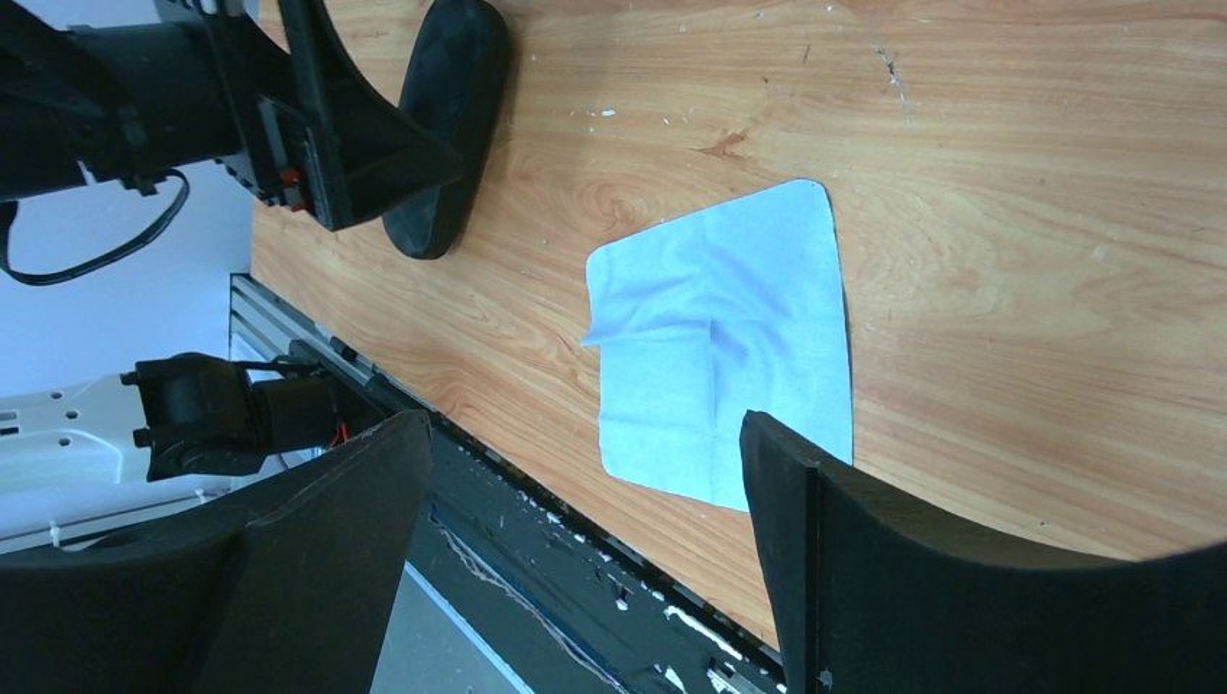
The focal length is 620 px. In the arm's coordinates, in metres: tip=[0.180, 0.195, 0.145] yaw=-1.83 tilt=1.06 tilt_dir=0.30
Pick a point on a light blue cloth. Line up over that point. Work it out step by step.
Light blue cloth: pixel (718, 333)
Spot straight below the gripper: (821, 385)
Error right in the picture ~ -0.048 m
Error up in the picture ~ 0.019 m
Picture right, in the arm's axes = (cos(yaw), sin(yaw)) = (cos(-1.83), sin(-1.83)) = (-0.256, -0.967)
Picture up, in the arm's axes = (-sin(yaw), cos(yaw)) = (0.967, -0.256)
Move = error right * picture right + error up * picture up = -0.048 * (-0.256, -0.967) + 0.019 * (0.967, -0.256) = (0.031, 0.042) m
Goal = tip + move = (0.180, 0.195) + (0.031, 0.042) = (0.211, 0.237) m
Length of the move = sqrt(0.031**2 + 0.042**2) = 0.052 m
Lined up before moving (within 0.02 m)? 0.052 >= 0.02, so no
